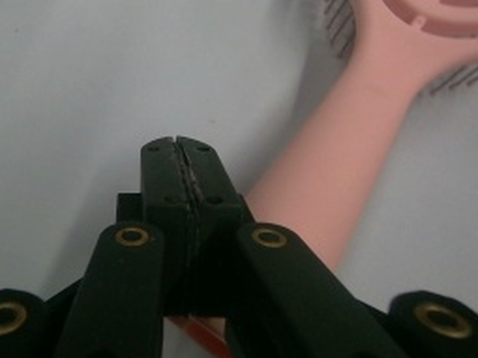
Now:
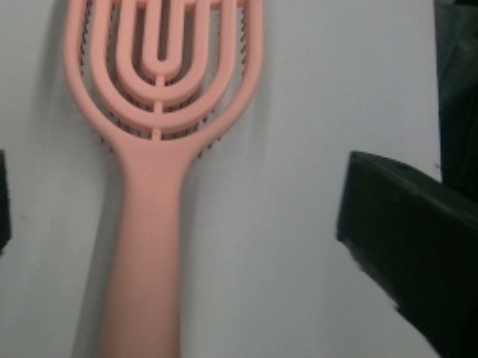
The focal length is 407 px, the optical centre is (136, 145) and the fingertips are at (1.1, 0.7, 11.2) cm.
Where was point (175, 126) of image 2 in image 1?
[446, 22]
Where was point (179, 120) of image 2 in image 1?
[454, 17]
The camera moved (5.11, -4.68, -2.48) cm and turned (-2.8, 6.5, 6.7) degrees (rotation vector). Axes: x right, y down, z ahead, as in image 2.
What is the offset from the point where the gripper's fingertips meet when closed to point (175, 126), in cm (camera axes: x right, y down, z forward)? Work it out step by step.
Same point in image 1: (446, 22)
Lens distortion: small
Corrected for the turn = (446, 22) rotated by (2.8, -6.5, -6.7) degrees = (367, -21)
Parallax in x = 367 - 175 = 192 px
Pixels from centre = 367 - 136 = 231 px
Depth = (focal length × move right - pixels from centre × move ahead) / parallax = (407 × 5.11 - 231 × (-2.48)) / 192 = (2079.77 - (-572.88)) / 192 = 2652.65 / 192 = 13.8 cm
Right of the camera = (x - centre x) × depth / focal length = (175 - 136) × 13.8 / 407 = 1.3 cm
Down from the camera = (y - centre y) × depth / focal length = (126 - 145) × 13.8 / 407 = -0.6 cm
From the fingertips = (right, down, depth) - fingertips = (1.3, -0.6, 13.8) - (1.1, 0.7, 11.2) = (0.2, -1.3, 2.6) cm
Would closing now pinch that exact spot? no
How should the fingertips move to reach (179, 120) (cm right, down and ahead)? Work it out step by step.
Same point in image 1: (454, 17)
Lens distortion: small
Corrected for the turn = (454, 17) rotated by (2.8, -6.5, -6.7) degrees = (374, -27)
Parallax in x = 374 - 179 = 195 px
Pixels from centre = 374 - 136 = 238 px
Depth = (focal length × move right - pixels from centre × move ahead) / parallax = (407 × 5.11 - 238 × (-2.48)) / 195 = (2079.77 - (-590.24)) / 195 = 2670.01 / 195 = 13.7 cm
Right of the camera = (x - centre x) × depth / focal length = (179 - 136) × 13.7 / 407 = 1.4 cm
Down from the camera = (y - centre y) × depth / focal length = (120 - 145) × 13.7 / 407 = -0.8 cm
From the fingertips = (right, down, depth) - fingertips = (1.4, -0.8, 13.7) - (1.1, 0.7, 11.2) = (0.3, -1.5, 2.5) cm
Would closing now pinch that exact spot? no
